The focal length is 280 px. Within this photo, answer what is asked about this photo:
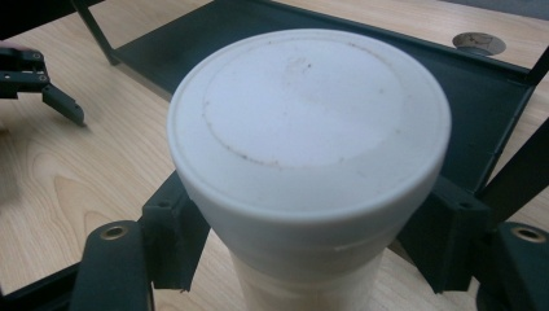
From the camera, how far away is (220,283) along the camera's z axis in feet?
0.40

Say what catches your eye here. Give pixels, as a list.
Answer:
- white lidded jar (308, 156)

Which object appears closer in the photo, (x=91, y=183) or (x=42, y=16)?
(x=91, y=183)

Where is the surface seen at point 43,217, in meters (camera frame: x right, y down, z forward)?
(-0.125, 0.034, 0.152)

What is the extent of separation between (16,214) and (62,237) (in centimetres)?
4.0

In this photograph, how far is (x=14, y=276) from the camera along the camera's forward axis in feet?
0.43

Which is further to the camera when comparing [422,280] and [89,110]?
[89,110]

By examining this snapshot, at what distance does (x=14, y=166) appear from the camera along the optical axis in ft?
0.59

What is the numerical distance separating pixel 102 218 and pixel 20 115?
0.14 m

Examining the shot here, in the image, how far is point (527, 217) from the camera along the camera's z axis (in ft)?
0.42

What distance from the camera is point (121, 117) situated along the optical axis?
202 mm

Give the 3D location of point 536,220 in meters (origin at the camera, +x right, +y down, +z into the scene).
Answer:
(0.119, 0.030, 0.127)

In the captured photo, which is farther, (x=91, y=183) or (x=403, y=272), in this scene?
(x=91, y=183)

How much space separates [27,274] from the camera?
0.434 feet

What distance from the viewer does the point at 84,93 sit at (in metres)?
0.23

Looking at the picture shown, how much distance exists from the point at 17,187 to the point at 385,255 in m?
0.21

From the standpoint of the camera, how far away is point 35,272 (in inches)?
5.18
